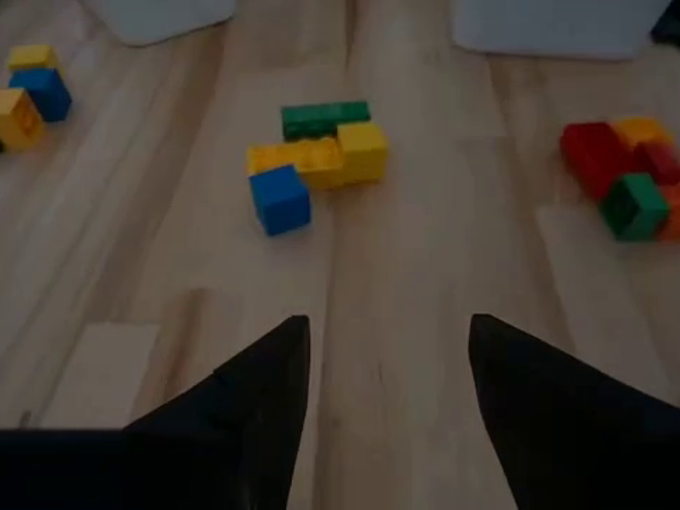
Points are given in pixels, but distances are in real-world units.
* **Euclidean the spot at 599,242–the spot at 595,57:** 9.5 in
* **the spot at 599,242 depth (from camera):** 11.7 in
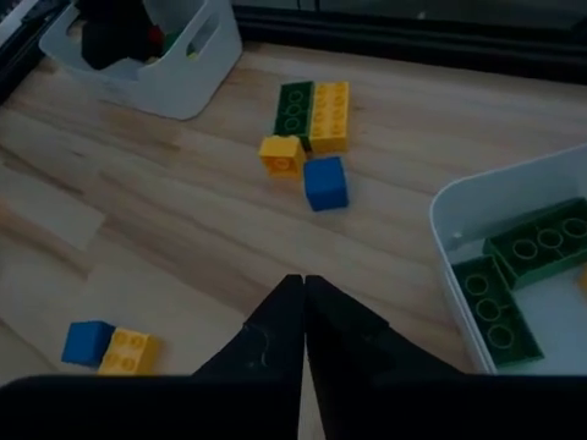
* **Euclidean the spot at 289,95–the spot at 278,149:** 2.7 in
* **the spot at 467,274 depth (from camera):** 10.1 in
